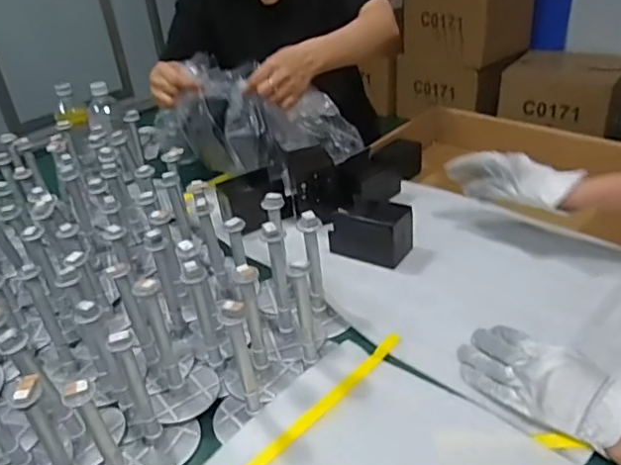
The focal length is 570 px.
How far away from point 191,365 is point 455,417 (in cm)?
31.5

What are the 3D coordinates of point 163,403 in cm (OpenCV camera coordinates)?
(-16.8, 19.6, 63.3)

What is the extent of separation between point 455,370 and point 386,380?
80 millimetres

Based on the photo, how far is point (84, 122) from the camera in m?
1.140

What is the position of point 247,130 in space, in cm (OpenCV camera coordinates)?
(-10.8, -17.2, 97.2)

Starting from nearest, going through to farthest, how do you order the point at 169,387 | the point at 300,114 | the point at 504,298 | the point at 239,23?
the point at 169,387 → the point at 504,298 → the point at 300,114 → the point at 239,23

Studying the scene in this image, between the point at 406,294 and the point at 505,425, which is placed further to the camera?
the point at 406,294

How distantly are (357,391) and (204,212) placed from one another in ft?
0.984

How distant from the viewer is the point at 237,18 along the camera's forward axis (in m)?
1.312

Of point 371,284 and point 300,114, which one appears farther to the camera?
point 300,114

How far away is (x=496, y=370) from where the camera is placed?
613mm

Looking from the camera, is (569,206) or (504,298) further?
(569,206)

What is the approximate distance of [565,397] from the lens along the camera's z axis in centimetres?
55.9

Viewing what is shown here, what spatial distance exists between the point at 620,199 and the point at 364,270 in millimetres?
357

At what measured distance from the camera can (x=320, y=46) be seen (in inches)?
39.68

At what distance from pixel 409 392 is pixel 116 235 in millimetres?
400

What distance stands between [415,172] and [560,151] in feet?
1.028

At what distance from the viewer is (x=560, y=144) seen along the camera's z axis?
127.8cm

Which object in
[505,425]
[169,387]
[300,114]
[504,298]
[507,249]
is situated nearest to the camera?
[505,425]

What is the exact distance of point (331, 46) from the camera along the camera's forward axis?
1.024 metres

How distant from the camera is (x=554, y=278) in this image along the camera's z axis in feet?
2.525

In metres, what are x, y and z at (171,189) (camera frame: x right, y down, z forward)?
(-0.206, -0.063, 0.840)

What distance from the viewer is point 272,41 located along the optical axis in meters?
1.334
